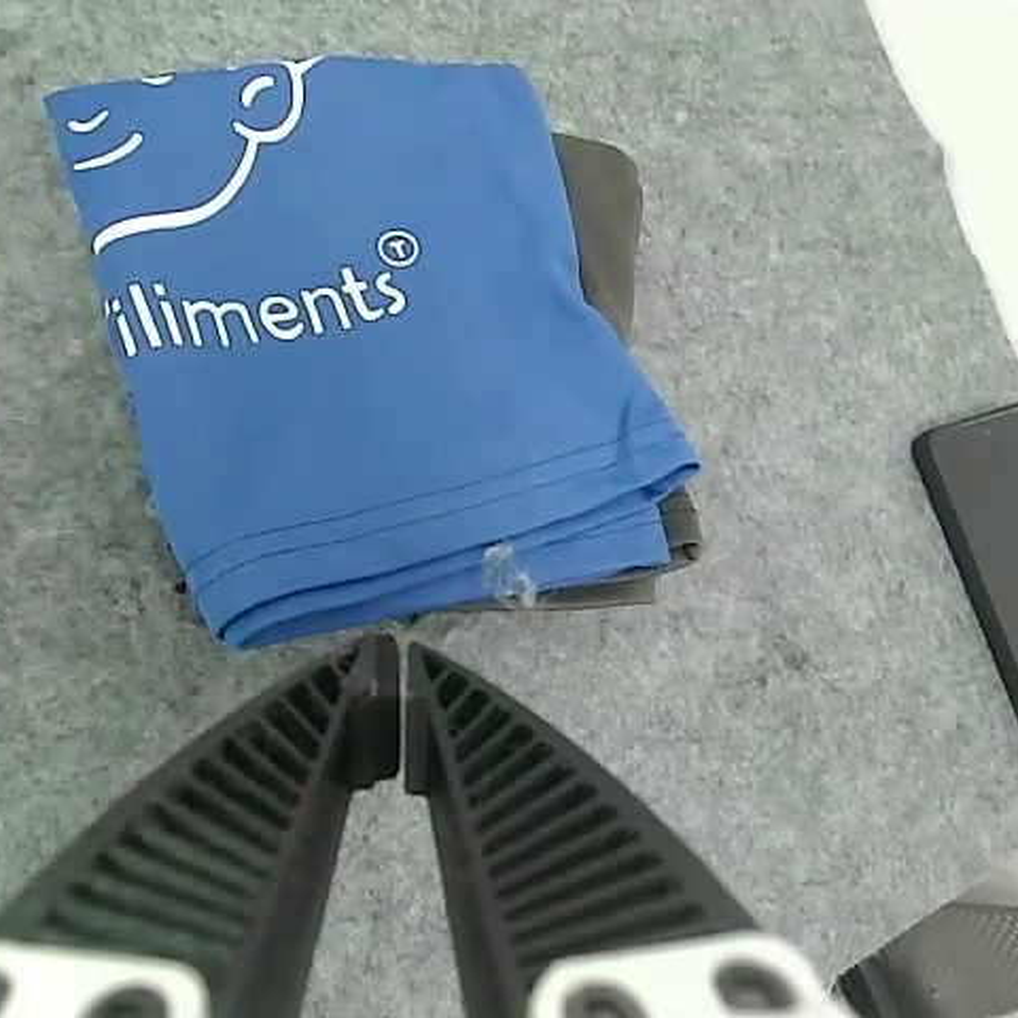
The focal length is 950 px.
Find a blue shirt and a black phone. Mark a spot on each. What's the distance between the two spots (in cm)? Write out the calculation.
Blue shirt: pixel (378, 382), depth ≈ 26.7 cm
Black phone: pixel (991, 467), depth ≈ 41.0 cm
Difference in the image plane ≈ 24.9 cm
Depth difference = 41.0 - 26.7 = 14.3 cm
Total distance = √(difference in the image plane² + depth difference²) = √(24.9² + 14.3²) = 28.7 cm
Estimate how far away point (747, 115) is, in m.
0.419
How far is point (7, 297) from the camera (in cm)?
26.7
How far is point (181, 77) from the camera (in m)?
0.275
